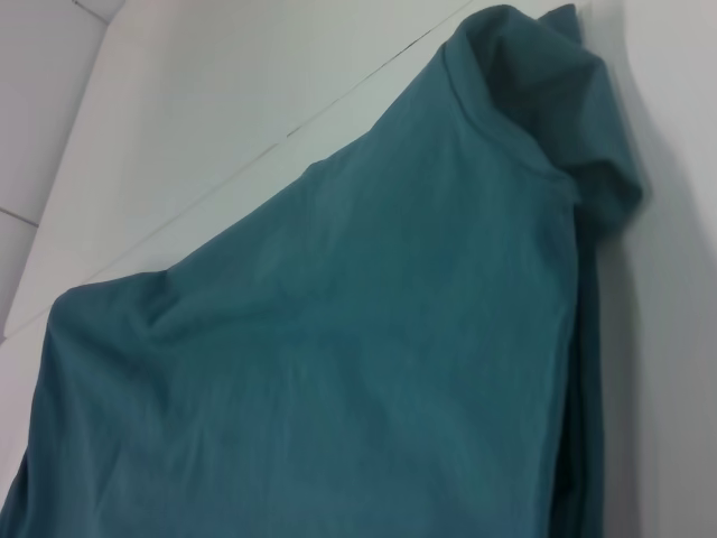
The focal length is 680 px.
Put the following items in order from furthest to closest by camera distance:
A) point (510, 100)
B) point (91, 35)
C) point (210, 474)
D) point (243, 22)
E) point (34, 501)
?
point (91, 35) → point (243, 22) → point (34, 501) → point (210, 474) → point (510, 100)

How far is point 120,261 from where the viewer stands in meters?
0.650

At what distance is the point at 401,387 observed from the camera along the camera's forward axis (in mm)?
295

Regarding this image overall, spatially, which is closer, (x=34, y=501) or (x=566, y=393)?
(x=566, y=393)

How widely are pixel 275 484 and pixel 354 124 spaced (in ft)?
0.721

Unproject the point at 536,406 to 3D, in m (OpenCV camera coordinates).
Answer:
(0.060, 0.047, 0.240)

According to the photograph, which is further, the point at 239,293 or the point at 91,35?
the point at 91,35

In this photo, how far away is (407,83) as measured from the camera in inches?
15.77

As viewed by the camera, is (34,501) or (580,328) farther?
(34,501)

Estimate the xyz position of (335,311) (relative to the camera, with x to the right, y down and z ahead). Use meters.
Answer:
(-0.015, 0.020, 0.353)

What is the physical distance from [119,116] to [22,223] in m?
0.239

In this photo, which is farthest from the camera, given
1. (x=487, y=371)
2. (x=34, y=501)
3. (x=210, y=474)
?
(x=34, y=501)

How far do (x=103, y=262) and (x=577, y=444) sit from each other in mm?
571

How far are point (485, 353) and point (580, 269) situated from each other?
0.048m

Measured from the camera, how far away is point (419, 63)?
399mm

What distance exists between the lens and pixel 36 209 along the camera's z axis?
99.3cm

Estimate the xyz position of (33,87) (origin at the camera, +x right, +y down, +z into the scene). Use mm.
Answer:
(-498, -277, 1029)

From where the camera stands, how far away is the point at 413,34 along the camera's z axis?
0.416 m

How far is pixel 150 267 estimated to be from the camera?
0.583m

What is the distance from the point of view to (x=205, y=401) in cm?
41.5

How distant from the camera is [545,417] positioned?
0.771 feet

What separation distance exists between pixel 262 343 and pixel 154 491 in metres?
0.116

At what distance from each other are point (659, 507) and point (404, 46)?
30.5cm
